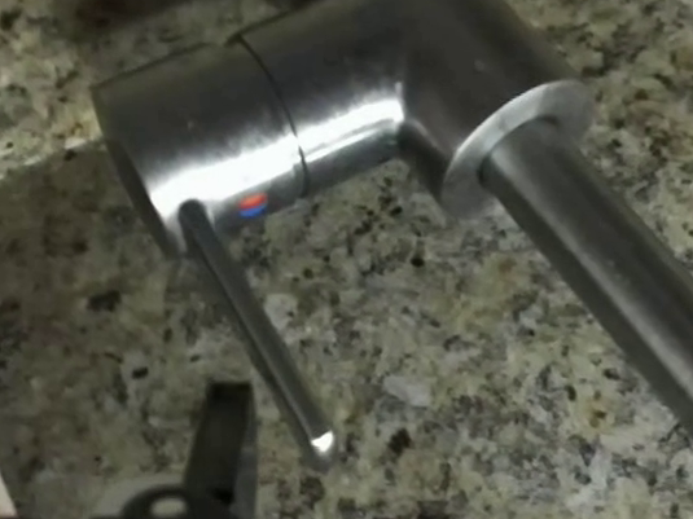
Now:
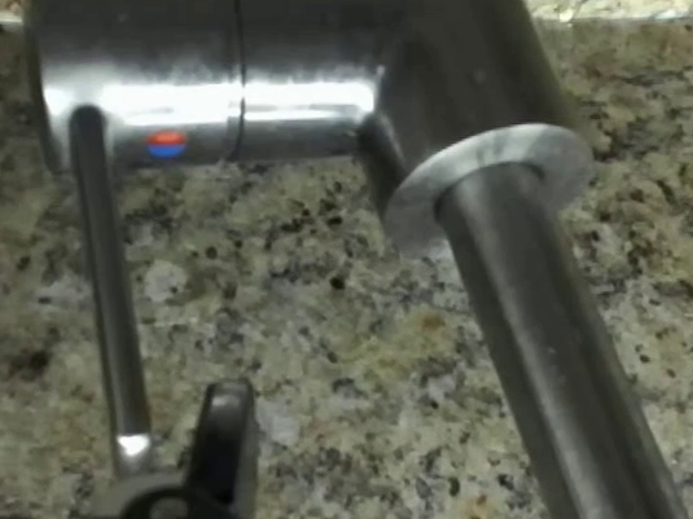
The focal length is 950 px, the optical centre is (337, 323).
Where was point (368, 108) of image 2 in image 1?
[399, 117]
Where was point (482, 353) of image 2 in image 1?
[555, 277]
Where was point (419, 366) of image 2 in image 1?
[507, 306]
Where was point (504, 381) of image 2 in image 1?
[581, 295]
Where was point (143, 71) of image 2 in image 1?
[219, 158]
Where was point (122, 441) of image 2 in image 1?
[314, 443]
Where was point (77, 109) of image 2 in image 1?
[181, 206]
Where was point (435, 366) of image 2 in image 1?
[521, 301]
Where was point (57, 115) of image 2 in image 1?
[167, 216]
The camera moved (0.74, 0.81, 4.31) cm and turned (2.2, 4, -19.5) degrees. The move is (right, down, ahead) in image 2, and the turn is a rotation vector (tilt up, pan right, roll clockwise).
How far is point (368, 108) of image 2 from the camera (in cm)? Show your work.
In image 1: (399, 117)
Lens distortion: small
Without the rotation = (399, 117) rotated by (-2.2, -4, 19.5) degrees = (392, 176)
Shift in y = 176 - 108 = 68 px
Pixels from centre = 176 - 323 = -147 px
Depth = (focal length × move down - pixels from centre × move ahead) / shift = (950 × 0.81 - (-147) × 4.31) / 68 = (769.5 - (-633.57)) / 68 = 1403.07 / 68 = 20.6 cm
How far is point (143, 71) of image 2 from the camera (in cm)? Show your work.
In image 1: (219, 158)
Lens distortion: small
Without the rotation = (219, 158) rotated by (-2.2, -4, 19.5) degrees = (209, 152)
Shift in y = 152 - 71 = 81 px
Pixels from centre = 152 - 323 = -171 px
Depth = (focal length × move down - pixels from centre × move ahead) / shift = (950 × 0.81 - (-171) × 4.31) / 81 = (769.5 - (-737.01)) / 81 = 1506.51 / 81 = 18.6 cm
